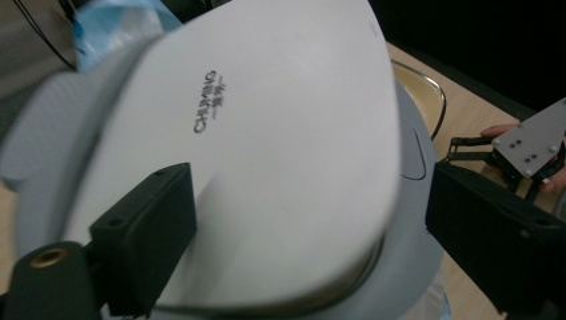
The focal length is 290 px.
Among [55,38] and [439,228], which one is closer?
[439,228]

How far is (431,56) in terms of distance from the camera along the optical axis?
1.48m

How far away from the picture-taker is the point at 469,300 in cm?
35.9

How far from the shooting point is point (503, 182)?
0.38 meters

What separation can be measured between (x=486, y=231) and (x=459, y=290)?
373 mm

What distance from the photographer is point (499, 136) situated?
347 millimetres

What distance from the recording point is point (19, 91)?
1.37m

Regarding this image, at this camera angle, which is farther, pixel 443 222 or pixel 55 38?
pixel 55 38

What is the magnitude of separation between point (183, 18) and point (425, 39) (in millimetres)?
1136

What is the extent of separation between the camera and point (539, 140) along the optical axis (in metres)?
0.33

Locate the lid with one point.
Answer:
[267,146]

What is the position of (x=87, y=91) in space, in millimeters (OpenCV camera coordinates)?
(-105, -37, 155)

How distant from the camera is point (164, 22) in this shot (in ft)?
0.65

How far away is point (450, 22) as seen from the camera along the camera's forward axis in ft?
4.21

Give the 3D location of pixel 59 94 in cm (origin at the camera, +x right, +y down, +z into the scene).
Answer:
(-12.0, -3.6, 15.4)

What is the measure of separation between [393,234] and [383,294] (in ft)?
0.09

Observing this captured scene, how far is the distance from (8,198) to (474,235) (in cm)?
52.3

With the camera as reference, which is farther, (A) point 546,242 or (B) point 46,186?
(B) point 46,186
